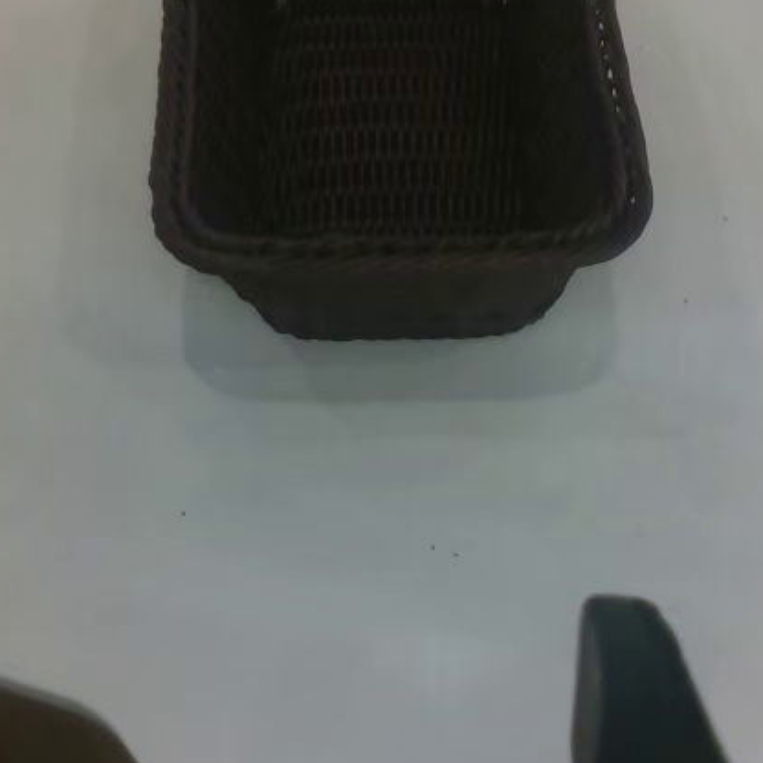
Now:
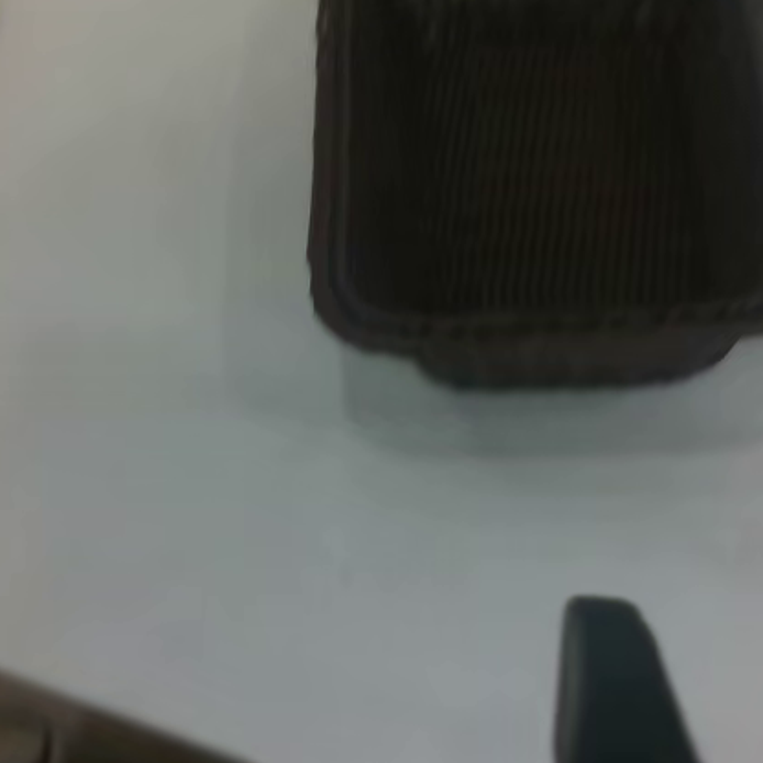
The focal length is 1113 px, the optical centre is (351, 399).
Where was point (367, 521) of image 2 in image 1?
[204, 458]
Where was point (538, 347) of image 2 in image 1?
[375, 271]
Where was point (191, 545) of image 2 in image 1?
[19, 481]
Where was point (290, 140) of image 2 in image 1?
[136, 92]
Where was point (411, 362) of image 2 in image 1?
[252, 307]
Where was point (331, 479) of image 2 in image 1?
[168, 418]
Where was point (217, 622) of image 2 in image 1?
[44, 557]
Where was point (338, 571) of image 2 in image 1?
[173, 506]
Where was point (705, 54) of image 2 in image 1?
[538, 26]
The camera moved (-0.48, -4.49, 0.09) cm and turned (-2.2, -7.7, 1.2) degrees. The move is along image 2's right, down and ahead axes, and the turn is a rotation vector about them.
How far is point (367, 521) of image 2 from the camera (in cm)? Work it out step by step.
In image 1: (204, 458)
Lens distortion: small
With the camera's turn undone = (204, 458) rotated by (2.2, 7.7, -1.2) degrees = (355, 416)
Shift in y = 416 - 521 = -105 px
Pixels from centre = 416 - 399 = 17 px
Depth = (focal length * move down - pixels from centre * move ahead) / shift = (1113 * (-4.49) - 17 * 0.09) / (-105) = (-4997.37 - 1.53) / (-105) = -4998.9 / (-105) = 47.6 cm
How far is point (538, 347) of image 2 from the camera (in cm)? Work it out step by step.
In image 1: (375, 271)
Lens distortion: small
With the camera's turn undone = (375, 271) rotated by (2.2, 7.7, -1.2) degrees = (523, 224)
Shift in y = 224 - 347 = -123 px
Pixels from centre = 224 - 399 = -175 px
Depth = (focal length * move down - pixels from centre * move ahead) / shift = (1113 * (-4.49) - (-175) * 0.09) / (-123) = (-4997.37 - (-15.75)) / (-123) = -4981.62 / (-123) = 40.5 cm
